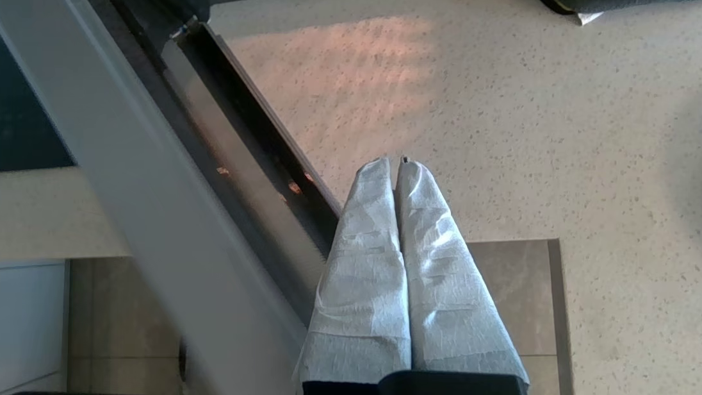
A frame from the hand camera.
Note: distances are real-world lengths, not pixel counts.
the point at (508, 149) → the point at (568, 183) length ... 60 millimeters
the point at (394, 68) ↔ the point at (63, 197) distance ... 382 millimeters
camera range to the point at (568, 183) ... 367 millimeters
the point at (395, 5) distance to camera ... 404 millimeters
